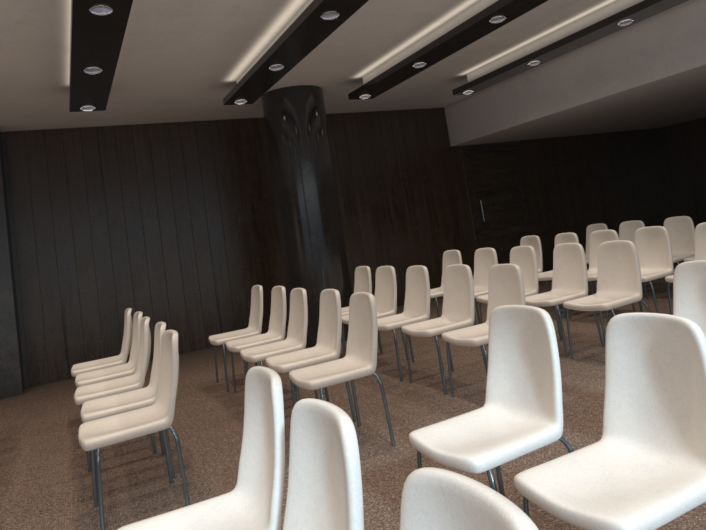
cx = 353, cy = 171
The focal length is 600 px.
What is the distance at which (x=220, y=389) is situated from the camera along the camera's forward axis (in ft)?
18.8

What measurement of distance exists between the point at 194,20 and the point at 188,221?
4.13m

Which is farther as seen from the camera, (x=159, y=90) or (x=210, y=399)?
(x=159, y=90)

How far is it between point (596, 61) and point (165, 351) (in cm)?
623

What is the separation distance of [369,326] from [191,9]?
8.90 feet

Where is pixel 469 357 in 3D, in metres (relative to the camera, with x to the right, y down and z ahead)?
(1.07, 1.70, 5.54)

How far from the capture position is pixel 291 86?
7447mm

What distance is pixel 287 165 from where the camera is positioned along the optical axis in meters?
7.39

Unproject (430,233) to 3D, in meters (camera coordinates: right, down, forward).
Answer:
(1.29, 1.03, 10.02)

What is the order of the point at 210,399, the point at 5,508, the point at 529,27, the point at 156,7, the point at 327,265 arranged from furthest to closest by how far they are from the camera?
the point at 327,265 > the point at 529,27 > the point at 210,399 > the point at 156,7 > the point at 5,508

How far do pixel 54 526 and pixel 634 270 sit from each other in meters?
4.32

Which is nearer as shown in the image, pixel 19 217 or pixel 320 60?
pixel 320 60

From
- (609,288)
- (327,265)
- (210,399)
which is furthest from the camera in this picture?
(327,265)

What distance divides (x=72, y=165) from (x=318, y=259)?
3480 mm

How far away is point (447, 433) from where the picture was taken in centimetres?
241

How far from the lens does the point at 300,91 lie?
747 centimetres

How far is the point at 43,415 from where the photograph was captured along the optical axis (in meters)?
5.74

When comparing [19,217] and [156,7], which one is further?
[19,217]

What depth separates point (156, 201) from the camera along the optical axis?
825 centimetres

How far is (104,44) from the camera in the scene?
445cm

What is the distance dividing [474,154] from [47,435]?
775 centimetres

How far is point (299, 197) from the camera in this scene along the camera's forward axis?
288 inches

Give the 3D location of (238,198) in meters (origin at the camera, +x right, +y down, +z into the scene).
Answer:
(-1.65, 0.39, 8.73)
